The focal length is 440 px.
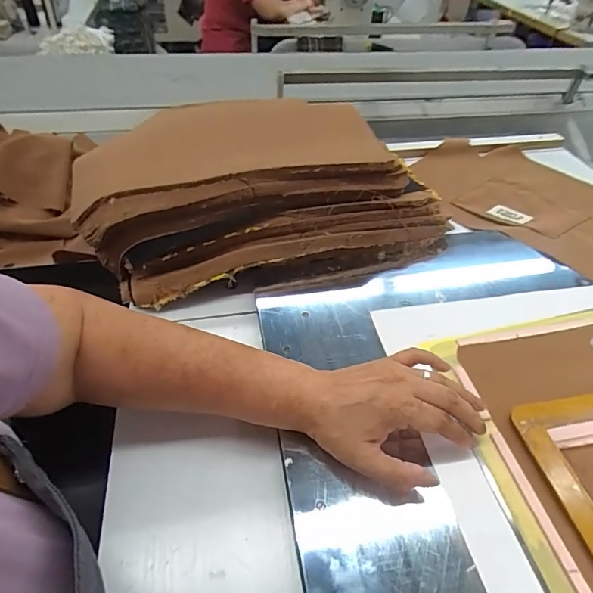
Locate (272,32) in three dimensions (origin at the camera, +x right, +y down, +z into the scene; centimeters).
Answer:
(-6.6, -73.0, 120.4)

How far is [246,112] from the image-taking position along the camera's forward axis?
68.6cm

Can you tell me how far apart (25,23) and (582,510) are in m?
2.031

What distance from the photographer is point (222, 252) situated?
52.1 cm

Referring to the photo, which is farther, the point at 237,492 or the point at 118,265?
the point at 118,265

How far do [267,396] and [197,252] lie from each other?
21.9 cm

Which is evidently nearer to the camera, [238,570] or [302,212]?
[238,570]

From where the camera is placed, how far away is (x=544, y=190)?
738mm

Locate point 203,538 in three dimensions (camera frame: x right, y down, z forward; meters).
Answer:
(-0.074, 0.191, 0.344)

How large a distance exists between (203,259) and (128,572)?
0.317 metres

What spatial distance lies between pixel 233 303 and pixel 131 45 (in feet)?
3.812

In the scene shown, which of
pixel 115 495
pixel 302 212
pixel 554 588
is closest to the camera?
pixel 554 588

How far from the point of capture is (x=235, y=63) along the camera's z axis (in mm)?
1166

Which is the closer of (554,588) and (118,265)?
(554,588)

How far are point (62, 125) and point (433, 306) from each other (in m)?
0.836

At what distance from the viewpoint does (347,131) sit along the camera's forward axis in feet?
2.039

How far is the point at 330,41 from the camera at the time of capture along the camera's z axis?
153.8cm

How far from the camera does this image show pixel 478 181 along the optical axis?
74.5cm

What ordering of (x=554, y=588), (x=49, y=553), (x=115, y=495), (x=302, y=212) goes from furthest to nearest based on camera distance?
(x=302, y=212) → (x=115, y=495) → (x=554, y=588) → (x=49, y=553)

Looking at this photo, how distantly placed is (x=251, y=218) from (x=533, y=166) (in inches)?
23.69

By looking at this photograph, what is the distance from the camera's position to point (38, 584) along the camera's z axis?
0.750 feet

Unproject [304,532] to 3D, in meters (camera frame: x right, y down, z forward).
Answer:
(0.006, 0.179, 0.332)

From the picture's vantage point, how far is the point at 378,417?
34.3 cm
